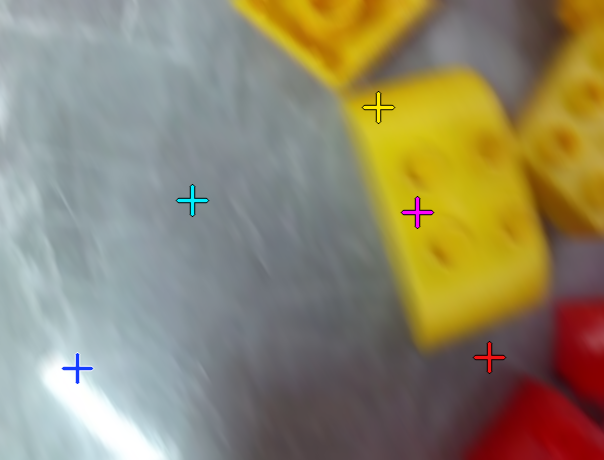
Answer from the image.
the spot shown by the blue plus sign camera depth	4.7 in
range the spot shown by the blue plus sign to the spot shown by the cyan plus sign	2.1 in
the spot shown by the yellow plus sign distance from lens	4.2 in
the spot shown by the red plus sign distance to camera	4.8 in
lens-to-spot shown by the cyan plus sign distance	4.8 in
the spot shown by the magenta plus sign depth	4.0 in
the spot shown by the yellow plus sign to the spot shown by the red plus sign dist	2.7 in
